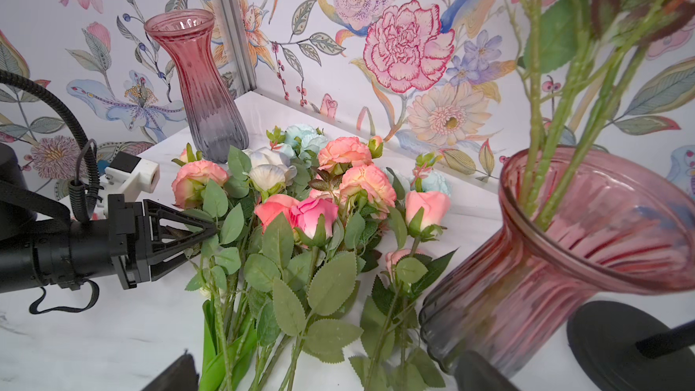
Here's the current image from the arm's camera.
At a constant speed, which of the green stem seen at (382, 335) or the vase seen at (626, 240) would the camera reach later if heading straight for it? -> The green stem.
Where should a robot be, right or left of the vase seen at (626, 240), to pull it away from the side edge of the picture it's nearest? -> Left.
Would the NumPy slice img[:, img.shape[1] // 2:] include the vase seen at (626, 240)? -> Yes.
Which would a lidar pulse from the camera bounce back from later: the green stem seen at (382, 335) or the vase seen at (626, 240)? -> The green stem.
